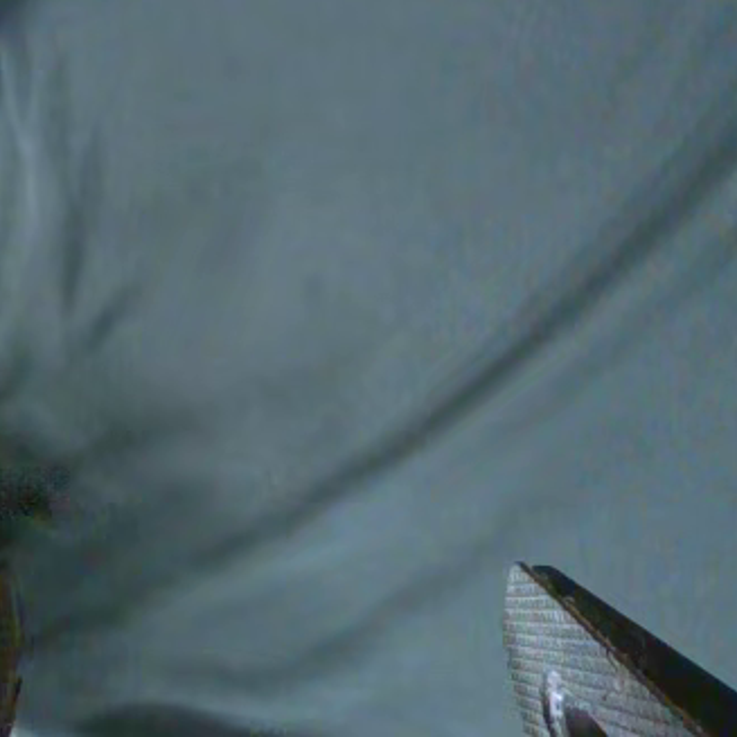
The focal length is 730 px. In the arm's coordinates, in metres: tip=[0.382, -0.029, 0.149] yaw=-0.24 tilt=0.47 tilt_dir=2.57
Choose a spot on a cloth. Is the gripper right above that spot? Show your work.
Cloth: pixel (422, 264)
Where the gripper would land: (499, 311)
Offset right in the image ~ -0.027 m
Offset up in the image ~ 0.013 m
Image right, in the arm's axes = (cos(yaw), sin(yaw)) = (cos(-0.24), sin(-0.24)) = (0.971, -0.238)
Image up, in the arm's axes = (-sin(yaw), cos(yaw)) = (0.238, 0.971)
Move = offset right * image right + offset up * image up = -0.027 * (0.971, -0.238) + 0.013 * (0.238, 0.971) = (-0.023, 0.019) m
Goal = tip + move = (0.382, -0.029) + (-0.023, 0.019) = (0.359, -0.010) m
Distance to move = sqrt((-0.023)**2 + 0.019**2) = 0.030 m
Lined up (within 0.02 m)? 0.030 >= 0.02, so no
